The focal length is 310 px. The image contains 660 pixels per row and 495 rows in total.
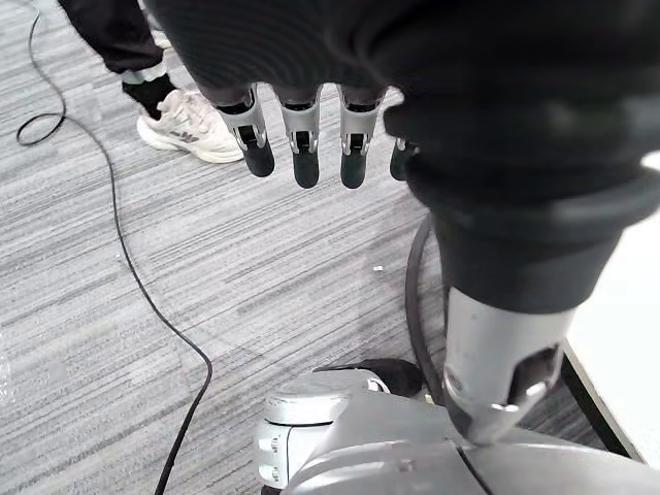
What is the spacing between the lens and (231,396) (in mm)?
532

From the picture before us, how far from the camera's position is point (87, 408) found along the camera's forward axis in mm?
526

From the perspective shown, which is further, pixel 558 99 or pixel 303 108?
pixel 303 108

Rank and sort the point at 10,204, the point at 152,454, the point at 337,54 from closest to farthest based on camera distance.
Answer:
the point at 337,54
the point at 152,454
the point at 10,204

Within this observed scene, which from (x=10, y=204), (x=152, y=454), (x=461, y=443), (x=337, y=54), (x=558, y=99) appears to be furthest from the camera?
(x=10, y=204)

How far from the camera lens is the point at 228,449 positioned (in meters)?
0.506

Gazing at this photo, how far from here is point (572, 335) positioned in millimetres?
218

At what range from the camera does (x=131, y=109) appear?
777 mm

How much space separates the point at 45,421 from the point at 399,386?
23.33 inches

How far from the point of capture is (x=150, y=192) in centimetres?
68.5

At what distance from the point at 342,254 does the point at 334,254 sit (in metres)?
0.016

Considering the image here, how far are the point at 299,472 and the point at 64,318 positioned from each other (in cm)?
65.7

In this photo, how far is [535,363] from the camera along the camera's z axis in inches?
2.96

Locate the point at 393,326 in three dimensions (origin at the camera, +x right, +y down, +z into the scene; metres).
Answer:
(0.098, 0.128, 0.573)

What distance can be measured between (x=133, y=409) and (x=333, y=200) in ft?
1.716

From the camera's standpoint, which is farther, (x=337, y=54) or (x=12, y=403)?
(x=12, y=403)

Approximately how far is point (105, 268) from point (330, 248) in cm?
44.4

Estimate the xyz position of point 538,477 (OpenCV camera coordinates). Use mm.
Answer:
(69, 77, 108)

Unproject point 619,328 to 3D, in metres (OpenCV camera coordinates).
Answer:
(0.197, 0.051, 0.222)

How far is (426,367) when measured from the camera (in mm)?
539

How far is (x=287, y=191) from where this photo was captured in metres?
0.680

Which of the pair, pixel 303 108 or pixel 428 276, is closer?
pixel 303 108

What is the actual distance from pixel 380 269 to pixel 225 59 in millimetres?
551
